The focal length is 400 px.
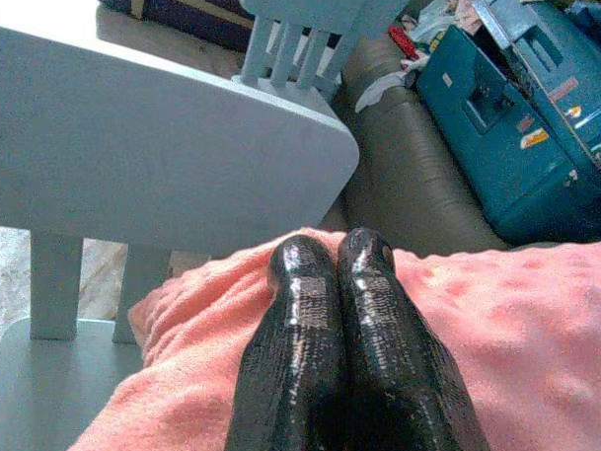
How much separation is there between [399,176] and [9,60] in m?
0.799

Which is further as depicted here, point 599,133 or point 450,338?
point 599,133

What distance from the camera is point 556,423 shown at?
0.310 ft

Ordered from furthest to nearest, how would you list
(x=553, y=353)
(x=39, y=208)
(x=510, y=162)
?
(x=510, y=162)
(x=39, y=208)
(x=553, y=353)

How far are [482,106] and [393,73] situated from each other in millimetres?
374

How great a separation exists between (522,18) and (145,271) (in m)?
0.883

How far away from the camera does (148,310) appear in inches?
6.39

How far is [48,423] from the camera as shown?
1.480 feet

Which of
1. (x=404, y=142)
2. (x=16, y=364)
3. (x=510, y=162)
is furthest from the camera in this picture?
(x=404, y=142)

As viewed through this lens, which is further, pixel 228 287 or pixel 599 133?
pixel 599 133

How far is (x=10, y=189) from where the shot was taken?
0.367 m

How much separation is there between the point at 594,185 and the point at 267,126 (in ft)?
1.809

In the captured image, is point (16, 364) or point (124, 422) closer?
point (124, 422)

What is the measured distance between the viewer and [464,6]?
1141mm

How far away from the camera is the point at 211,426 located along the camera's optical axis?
0.085 meters

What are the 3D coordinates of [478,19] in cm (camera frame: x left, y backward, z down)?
(-43.0, -96.6, -50.0)

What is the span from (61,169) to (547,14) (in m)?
0.912

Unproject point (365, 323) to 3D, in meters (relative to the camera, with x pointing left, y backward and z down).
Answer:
(-0.011, -0.066, 0.016)

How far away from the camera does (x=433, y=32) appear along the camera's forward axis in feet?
4.191

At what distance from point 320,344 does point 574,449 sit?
7.4 cm

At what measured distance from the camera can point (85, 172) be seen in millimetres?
370

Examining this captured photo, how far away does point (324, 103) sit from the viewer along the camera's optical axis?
119.7cm

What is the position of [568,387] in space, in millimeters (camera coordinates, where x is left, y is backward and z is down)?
(-68, -101, 41)
